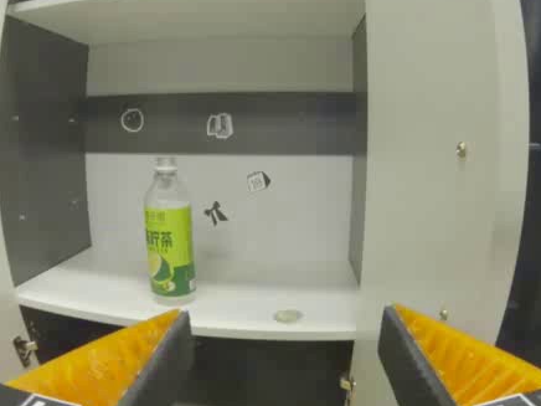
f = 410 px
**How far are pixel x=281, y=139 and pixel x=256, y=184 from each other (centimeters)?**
Roughly 9.0 cm.

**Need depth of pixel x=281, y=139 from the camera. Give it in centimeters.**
Roughly 61.6 cm.

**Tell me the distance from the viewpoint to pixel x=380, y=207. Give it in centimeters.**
Roughly 35.5 cm.

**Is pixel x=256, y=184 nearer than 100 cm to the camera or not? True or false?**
True.

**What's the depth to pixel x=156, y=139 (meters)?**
Roughly 0.636 m.

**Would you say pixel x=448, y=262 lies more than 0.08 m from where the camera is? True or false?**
True.

